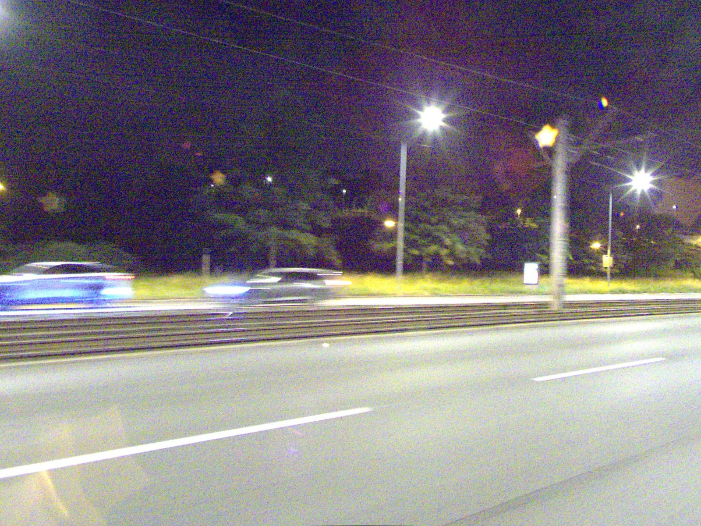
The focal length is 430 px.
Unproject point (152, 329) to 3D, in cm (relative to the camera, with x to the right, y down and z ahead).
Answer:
(-393, 126, 870)

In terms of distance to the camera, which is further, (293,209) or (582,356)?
(293,209)

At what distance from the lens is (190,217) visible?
142 feet

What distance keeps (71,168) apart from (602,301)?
191ft

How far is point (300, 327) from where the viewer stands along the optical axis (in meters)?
10.1

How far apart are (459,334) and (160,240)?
37.3 meters

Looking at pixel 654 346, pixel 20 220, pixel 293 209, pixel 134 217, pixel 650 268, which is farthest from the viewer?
pixel 650 268

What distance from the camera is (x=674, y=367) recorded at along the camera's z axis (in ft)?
20.5

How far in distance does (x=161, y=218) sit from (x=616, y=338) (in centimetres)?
4025

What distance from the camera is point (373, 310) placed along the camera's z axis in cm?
1358

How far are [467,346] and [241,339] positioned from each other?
13.4 ft

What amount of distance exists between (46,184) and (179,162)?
17.7 m

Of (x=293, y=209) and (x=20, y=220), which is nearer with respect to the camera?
(x=293, y=209)

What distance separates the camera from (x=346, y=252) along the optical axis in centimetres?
7927

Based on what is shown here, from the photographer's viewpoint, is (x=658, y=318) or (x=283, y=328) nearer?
(x=283, y=328)

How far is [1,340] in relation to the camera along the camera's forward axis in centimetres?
762

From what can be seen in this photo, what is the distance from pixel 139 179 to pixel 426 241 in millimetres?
27447

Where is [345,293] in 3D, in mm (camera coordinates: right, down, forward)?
(-196, 1195, 17586)

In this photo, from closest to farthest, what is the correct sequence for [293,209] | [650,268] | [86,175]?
[293,209] < [86,175] < [650,268]

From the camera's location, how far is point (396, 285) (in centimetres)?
2988

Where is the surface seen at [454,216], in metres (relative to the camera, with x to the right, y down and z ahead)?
(9.49, -4.05, 39.03)

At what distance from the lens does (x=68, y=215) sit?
38.5 m

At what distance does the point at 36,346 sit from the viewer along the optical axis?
7623 millimetres
